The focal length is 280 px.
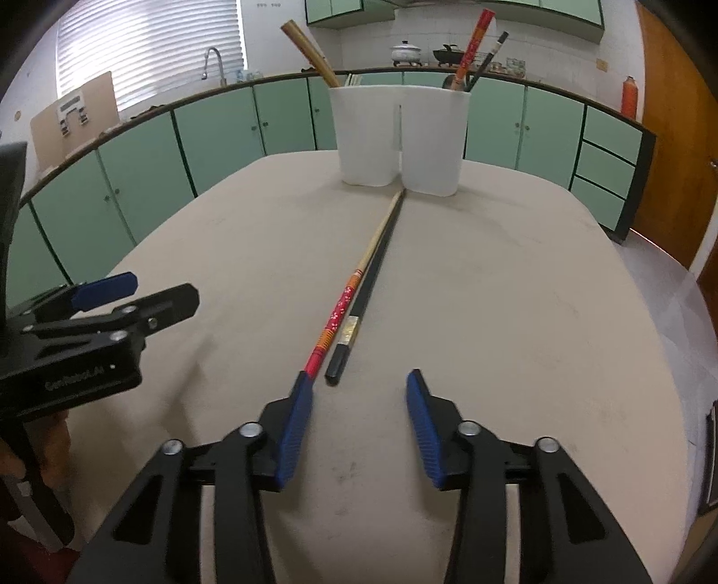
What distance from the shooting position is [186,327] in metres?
0.161

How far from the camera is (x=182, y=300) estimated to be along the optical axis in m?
0.120

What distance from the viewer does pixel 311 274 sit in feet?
0.619

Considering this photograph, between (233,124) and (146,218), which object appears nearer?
(146,218)

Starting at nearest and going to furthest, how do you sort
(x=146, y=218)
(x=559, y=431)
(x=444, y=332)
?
(x=559, y=431) → (x=444, y=332) → (x=146, y=218)

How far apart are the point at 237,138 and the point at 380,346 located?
1601mm

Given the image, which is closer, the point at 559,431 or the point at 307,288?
the point at 559,431

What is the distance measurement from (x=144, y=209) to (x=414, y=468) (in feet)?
5.103

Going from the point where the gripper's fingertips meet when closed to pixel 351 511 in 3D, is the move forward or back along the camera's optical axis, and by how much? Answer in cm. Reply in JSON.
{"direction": "back", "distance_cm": 4.3}

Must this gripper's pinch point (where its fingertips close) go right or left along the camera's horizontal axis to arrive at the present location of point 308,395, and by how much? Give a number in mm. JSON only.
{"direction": "left", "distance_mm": 23}

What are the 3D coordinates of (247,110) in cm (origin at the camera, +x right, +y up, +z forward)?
(-62.9, 109.0, 116.6)

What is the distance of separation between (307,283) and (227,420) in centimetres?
10.2

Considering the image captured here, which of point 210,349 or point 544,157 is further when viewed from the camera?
point 544,157

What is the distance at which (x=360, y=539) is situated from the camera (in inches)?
3.04

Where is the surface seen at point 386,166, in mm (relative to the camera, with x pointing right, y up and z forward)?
(30, 155, 281)

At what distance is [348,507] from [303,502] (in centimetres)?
1.9

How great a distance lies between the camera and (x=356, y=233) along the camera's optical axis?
0.733 feet

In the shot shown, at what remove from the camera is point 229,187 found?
35.7 centimetres

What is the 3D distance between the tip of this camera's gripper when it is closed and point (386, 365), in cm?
1.5

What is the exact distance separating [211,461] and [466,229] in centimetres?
23.8

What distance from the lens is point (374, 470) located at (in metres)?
0.098

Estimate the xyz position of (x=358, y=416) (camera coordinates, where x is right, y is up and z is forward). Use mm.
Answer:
(0, -49, 116)

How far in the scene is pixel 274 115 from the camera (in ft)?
4.321

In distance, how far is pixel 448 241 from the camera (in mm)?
209

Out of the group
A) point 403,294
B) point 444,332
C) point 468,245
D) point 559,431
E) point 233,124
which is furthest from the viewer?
point 233,124

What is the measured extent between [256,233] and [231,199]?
129 millimetres

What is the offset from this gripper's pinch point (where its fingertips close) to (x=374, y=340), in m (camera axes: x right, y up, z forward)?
(0.007, 0.018, 0.017)
